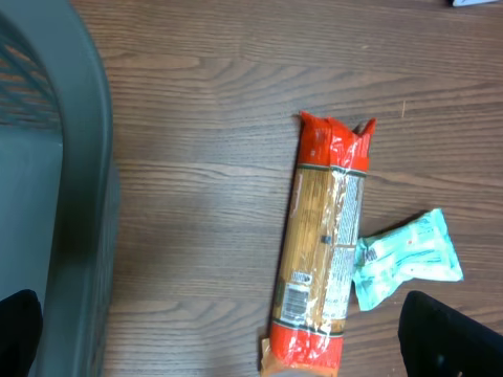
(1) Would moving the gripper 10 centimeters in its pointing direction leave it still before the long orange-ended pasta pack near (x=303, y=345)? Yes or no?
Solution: Yes
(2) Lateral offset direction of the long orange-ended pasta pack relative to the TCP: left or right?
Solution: Right, no doubt.
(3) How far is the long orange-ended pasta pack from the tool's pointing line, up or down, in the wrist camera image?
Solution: That's 25.0 centimeters down, gripper frame.
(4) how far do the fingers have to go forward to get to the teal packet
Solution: About 24.6 centimeters along the axis.
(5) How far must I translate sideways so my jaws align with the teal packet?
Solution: 22.4 centimeters right.
